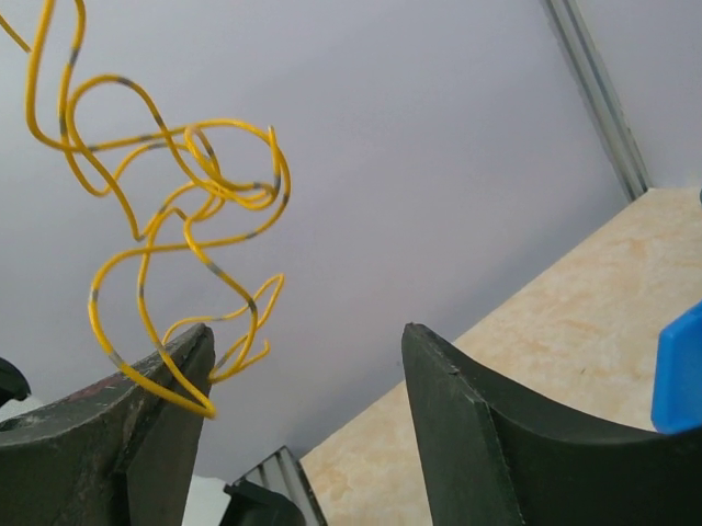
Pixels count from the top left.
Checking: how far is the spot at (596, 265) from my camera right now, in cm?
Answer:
68.6 cm
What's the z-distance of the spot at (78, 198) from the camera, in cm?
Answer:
58.2 cm
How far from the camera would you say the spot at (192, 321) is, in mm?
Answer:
639 mm
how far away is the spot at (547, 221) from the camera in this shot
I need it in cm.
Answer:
80.0 cm
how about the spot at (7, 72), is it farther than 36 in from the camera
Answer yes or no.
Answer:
no
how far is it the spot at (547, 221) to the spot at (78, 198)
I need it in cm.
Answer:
70.5 cm
